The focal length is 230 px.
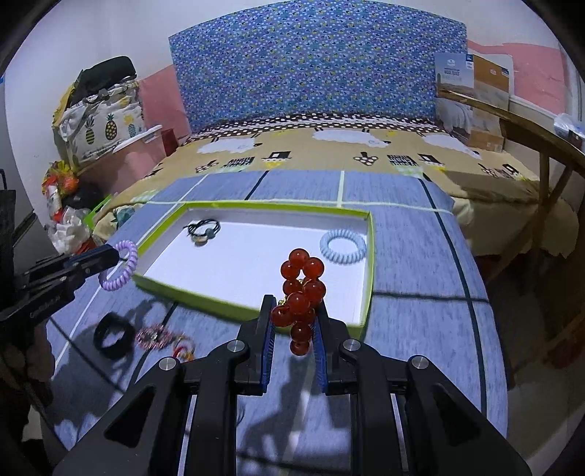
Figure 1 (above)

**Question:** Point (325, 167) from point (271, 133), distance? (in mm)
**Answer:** 559mm

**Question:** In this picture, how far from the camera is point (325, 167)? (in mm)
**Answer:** 623mm

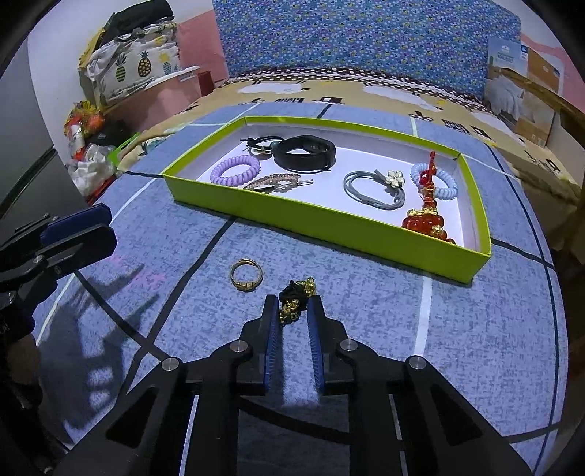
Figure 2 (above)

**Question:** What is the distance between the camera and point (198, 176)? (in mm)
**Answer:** 232mm

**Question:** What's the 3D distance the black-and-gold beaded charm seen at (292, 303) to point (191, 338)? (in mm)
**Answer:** 66mm

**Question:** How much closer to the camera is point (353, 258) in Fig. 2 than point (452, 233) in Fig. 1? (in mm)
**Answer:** 108mm

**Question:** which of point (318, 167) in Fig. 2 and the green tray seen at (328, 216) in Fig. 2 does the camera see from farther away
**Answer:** point (318, 167) in Fig. 2

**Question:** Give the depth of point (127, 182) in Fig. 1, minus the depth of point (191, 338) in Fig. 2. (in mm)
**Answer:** 789mm

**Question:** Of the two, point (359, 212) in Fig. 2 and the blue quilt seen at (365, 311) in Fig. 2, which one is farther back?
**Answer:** point (359, 212) in Fig. 2

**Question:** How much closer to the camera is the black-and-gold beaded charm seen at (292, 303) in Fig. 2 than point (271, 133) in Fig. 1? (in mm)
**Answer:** 901mm

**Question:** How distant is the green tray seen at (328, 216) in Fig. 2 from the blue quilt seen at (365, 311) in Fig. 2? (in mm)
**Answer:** 62mm

